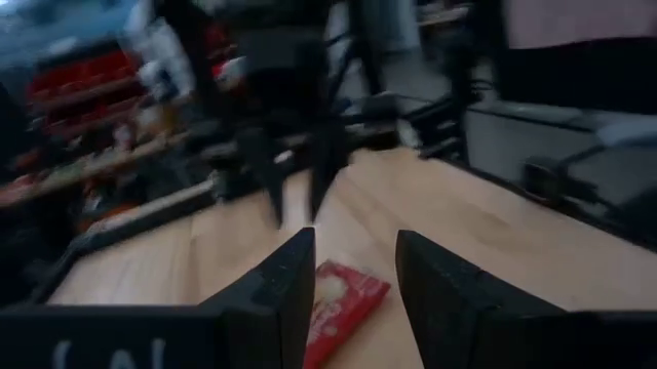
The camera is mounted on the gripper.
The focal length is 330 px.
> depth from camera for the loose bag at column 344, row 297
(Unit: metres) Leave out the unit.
0.36
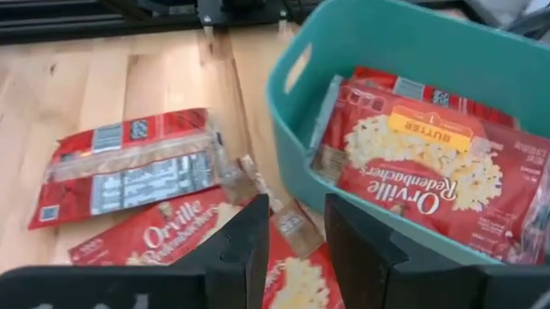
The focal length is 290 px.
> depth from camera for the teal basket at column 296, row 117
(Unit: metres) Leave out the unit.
0.30
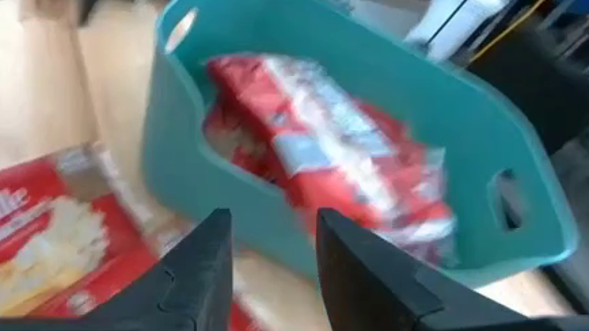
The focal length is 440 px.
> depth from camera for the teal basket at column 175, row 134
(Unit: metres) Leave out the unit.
0.24
